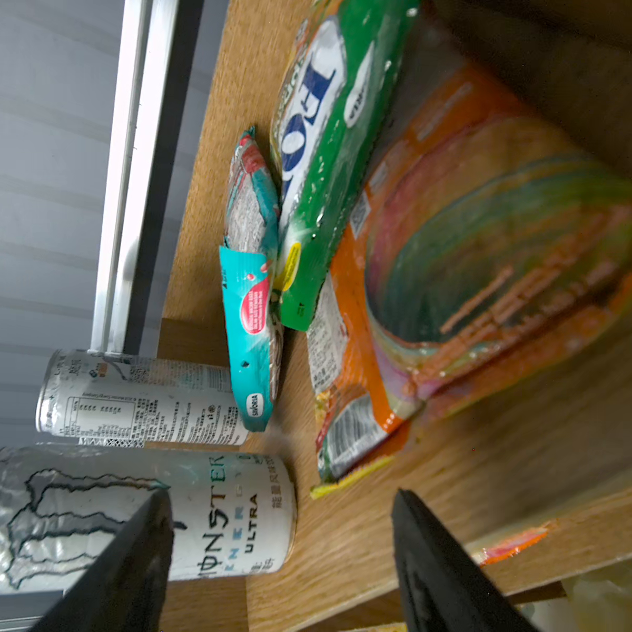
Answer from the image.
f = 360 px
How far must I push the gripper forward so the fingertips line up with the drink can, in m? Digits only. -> 0.038
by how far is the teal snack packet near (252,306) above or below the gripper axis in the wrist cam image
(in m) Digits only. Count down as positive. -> -0.015
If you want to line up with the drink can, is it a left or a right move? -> left
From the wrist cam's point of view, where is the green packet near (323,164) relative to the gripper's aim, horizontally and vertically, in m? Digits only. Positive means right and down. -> [+0.016, -0.073]
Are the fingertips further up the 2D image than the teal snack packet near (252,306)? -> no
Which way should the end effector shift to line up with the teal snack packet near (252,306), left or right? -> left
